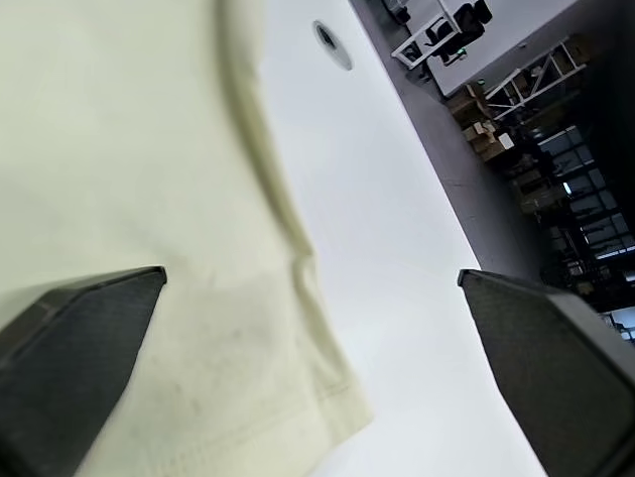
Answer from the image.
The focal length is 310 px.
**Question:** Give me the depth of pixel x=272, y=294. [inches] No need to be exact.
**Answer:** 6

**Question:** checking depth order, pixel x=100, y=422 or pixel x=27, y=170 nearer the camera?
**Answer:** pixel x=100, y=422

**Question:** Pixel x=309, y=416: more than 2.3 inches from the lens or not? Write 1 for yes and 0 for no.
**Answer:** 1

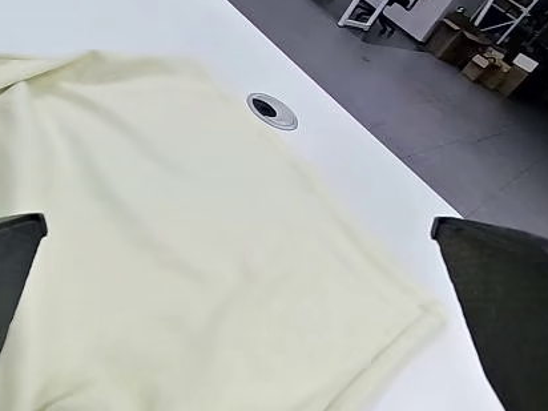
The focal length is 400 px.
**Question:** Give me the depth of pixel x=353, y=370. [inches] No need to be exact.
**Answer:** 9

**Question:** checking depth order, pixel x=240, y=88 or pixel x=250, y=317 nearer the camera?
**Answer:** pixel x=250, y=317

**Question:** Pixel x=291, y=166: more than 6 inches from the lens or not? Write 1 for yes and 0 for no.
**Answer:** 1

